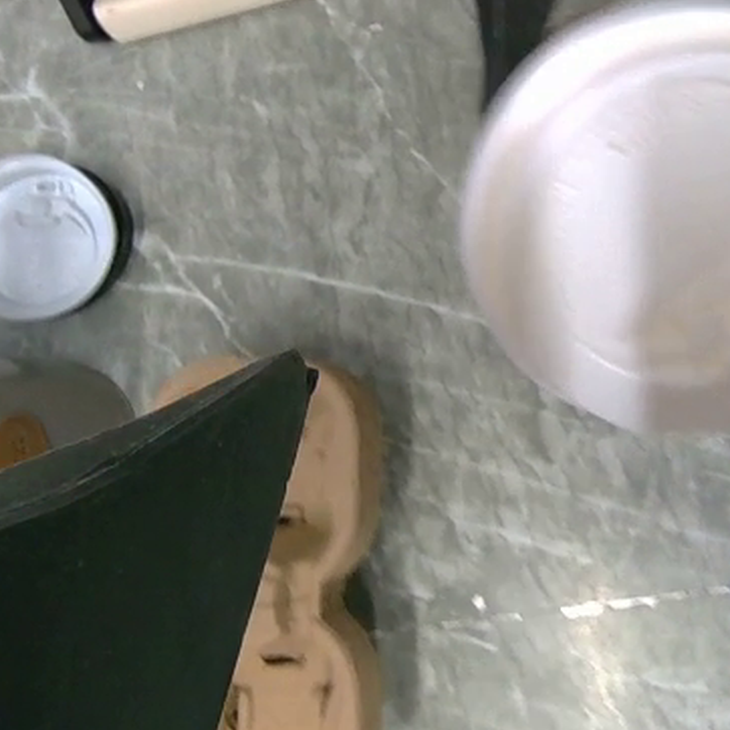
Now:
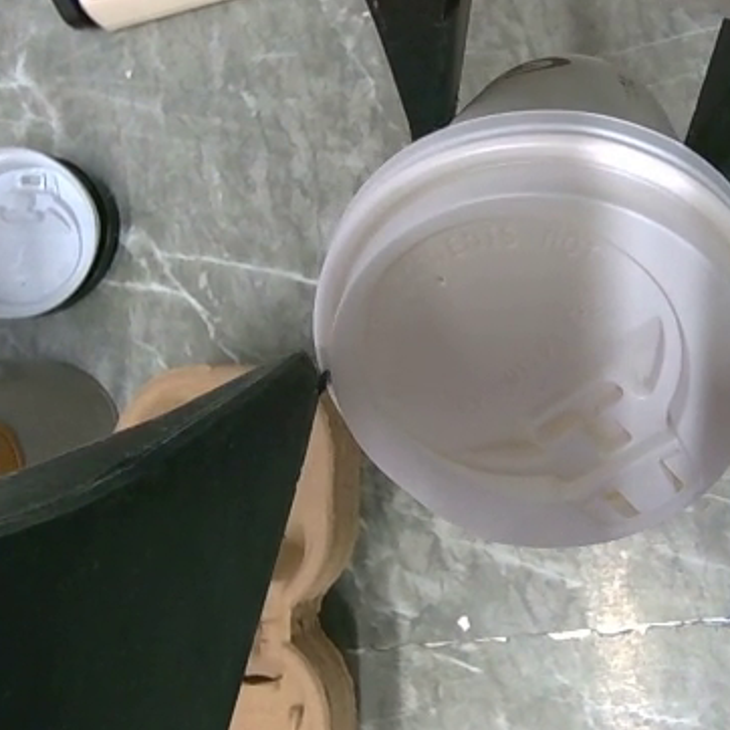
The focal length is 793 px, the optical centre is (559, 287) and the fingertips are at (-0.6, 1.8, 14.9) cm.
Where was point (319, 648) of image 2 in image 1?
[347, 624]
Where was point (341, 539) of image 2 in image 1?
[367, 519]
